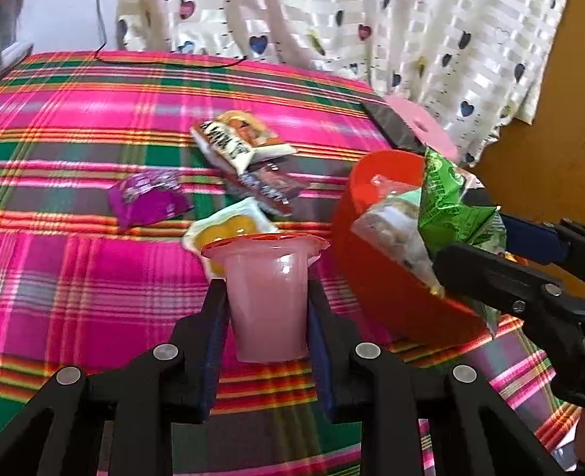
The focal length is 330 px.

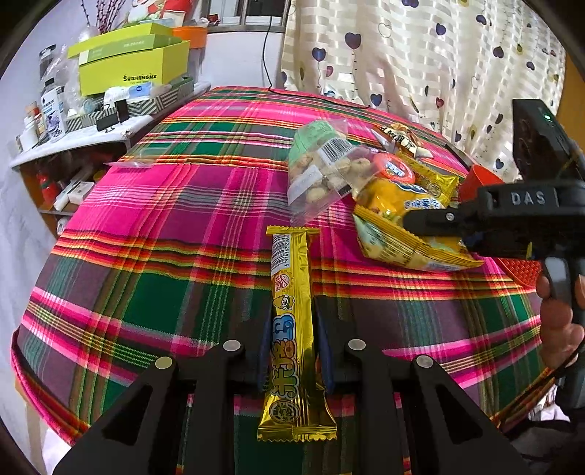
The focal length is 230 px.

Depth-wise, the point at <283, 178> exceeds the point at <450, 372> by 10.8cm.
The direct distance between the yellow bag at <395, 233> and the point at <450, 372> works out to 11.1cm.
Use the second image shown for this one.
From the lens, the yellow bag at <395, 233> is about 13.6cm away.
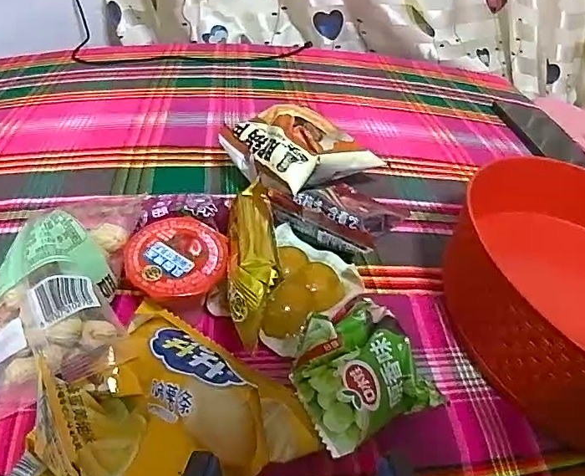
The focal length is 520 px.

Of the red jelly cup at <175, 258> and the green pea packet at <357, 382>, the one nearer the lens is the green pea packet.
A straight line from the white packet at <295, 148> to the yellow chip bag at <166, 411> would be 19.8cm long.
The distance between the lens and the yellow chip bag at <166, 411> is 15.2cm.
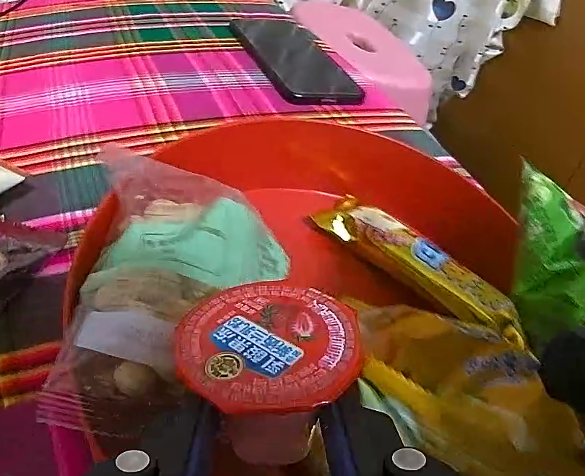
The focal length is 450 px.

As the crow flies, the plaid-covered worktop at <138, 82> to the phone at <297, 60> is 14.7cm.
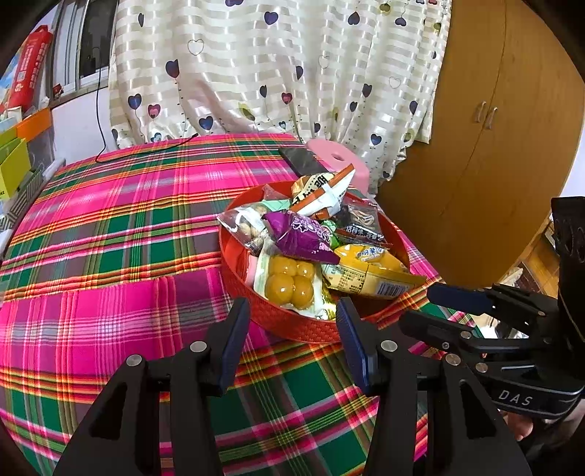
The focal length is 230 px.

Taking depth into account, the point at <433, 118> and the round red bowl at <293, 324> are 104.3cm apart.
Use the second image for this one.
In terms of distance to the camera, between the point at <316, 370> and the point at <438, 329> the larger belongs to the point at <438, 329>.
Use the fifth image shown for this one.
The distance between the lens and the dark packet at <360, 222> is 24.5cm.
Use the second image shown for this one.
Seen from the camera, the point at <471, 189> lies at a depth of 22.5cm.
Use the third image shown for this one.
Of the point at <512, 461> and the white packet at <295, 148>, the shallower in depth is the point at <512, 461>.
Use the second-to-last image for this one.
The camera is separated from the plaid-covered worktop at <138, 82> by 31.6cm.
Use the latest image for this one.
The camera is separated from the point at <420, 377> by 6.1cm.
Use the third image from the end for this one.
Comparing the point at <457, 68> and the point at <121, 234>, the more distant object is the point at <457, 68>.
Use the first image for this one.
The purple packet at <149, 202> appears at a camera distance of 23.3cm.
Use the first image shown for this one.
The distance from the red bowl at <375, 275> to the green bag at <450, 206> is 11.5cm.
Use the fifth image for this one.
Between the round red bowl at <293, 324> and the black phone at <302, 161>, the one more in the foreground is the round red bowl.
